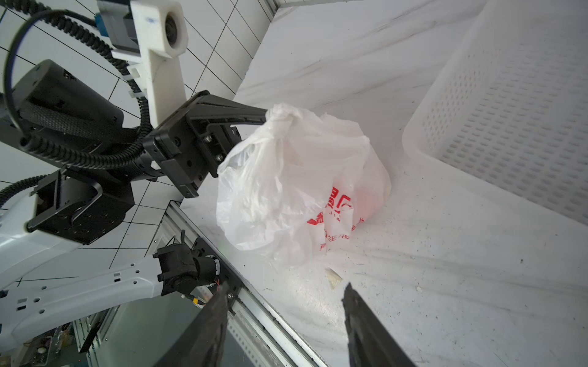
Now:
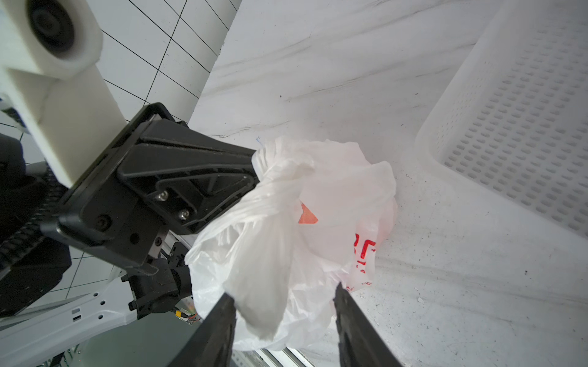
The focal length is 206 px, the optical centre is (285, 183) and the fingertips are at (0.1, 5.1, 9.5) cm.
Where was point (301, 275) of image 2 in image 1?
[287, 199]
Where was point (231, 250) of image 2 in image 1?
[245, 165]
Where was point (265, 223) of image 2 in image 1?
[266, 144]
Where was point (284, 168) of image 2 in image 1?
[280, 114]
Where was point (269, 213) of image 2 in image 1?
[269, 137]
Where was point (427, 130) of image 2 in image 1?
[412, 126]
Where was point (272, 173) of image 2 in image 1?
[272, 117]
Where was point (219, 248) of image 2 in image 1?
[238, 167]
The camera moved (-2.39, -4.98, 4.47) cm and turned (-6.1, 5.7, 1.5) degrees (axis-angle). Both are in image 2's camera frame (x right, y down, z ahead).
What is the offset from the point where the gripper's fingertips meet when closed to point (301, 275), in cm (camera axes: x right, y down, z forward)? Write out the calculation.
In image 1: (287, 199)
Lens distortion: small
Corrected for the turn = (287, 199) rotated by (6.1, -5.7, -1.5) degrees = (267, 177)
Disparity in y = 177 - 275 = -98 px
Pixels from centre = 177 - 183 = -6 px
Depth = (focal length · move down - pixels from centre · move ahead) / disparity = (206 · (-4.98) - (-6) · 4.47) / (-98) = (-1025.88 - (-26.82)) / (-98) = -999.06 / (-98) = 10.2 cm
Right of the camera ≈ 0.8 cm
Down from the camera ≈ 4.3 cm
Offset = (right, down, depth) - fingertips = (0.8, 4.3, 10.2) - (0.1, 5.1, 9.5) = (0.7, -0.8, 0.7) cm
Between the fingers? maybe
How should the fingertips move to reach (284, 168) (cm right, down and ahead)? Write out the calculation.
In image 1: (280, 114)
Lens distortion: small, but non-square pixels can throw off triangulation
Estimated depth ≈ 11.0 cm
Right of the camera = (x - centre x) · depth / focal length = (284 - 285) · 11.0 / 206 = -0.1 cm
Down from the camera = (y - centre y) · depth / focal length = (168 - 183) · 11.0 / 206 = -0.8 cm
Offset = (right, down, depth) - fingertips = (-0.1, -0.8, 11.0) - (0.1, 5.1, 9.5) = (-0.2, -5.9, 1.5) cm
Between the fingers? no
